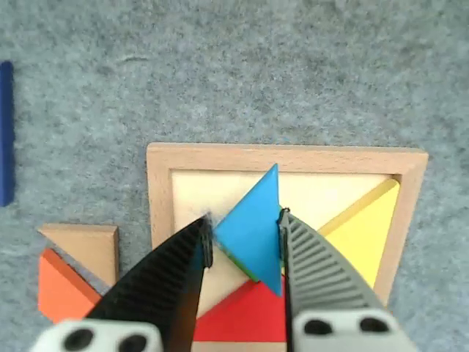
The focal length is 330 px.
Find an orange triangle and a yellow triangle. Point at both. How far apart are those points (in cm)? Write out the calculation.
Orange triangle: pixel (62, 294), depth ~ 16.9 cm
Yellow triangle: pixel (363, 235), depth ~ 15.7 cm
Difference in the image plane ~ 15.2 cm
Depth difference = 16.9 - 15.7 = 1.2 cm
Distance = sqrt(difference in the image plane**2 + depth difference**2) = sqrt(15.2**2 + 1.2**2) = 15.2 cm
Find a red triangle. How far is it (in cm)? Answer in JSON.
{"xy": [245, 312], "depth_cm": 17.3}
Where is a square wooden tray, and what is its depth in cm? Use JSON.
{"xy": [286, 157], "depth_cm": 14.6}
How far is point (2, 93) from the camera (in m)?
0.132
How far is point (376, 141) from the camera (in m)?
0.148
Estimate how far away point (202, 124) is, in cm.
14.5
